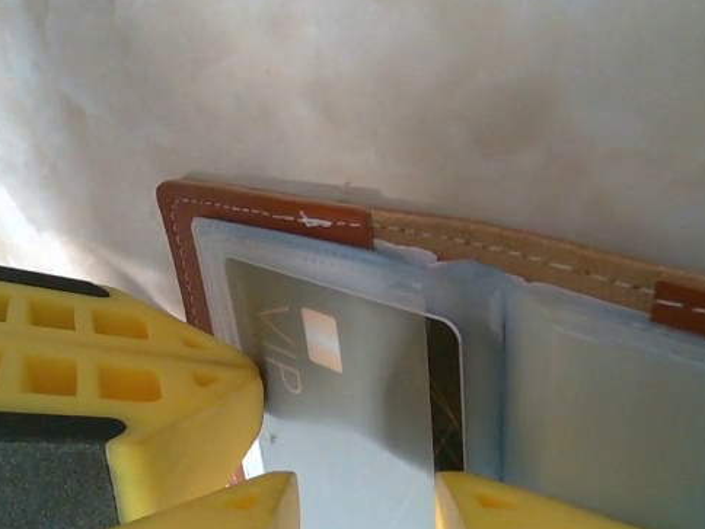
### Need to know if the spot at (577, 274) is further from the camera than the spot at (379, 376). Yes or no?
no

### How far into the scene is the spot at (701, 239), counting from the camera, in meters?
0.065 m

### checking depth order, the spot at (243, 48) or the spot at (178, 283) nearer the camera?
the spot at (243, 48)

### Which of the spot at (449, 411) and the spot at (366, 519) is at the greater distance from the camera?
the spot at (366, 519)

### Can you estimate how far the spot at (701, 239) is from the spot at (577, 274), in meters?
0.014 m

### For the log: distance between the spot at (449, 411) and the spot at (243, 48), in meters?
0.070 m

### How far does the spot at (178, 283) sit from the spot at (379, 376), in meters?
0.069 m

